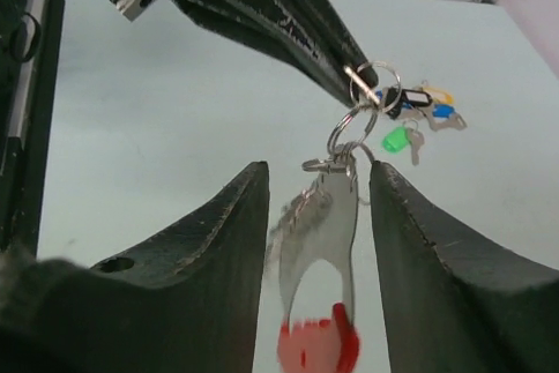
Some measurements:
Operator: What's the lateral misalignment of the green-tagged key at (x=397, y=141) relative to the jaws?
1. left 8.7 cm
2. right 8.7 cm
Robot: 2
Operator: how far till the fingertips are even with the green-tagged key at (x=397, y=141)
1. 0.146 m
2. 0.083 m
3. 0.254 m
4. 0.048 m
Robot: 3
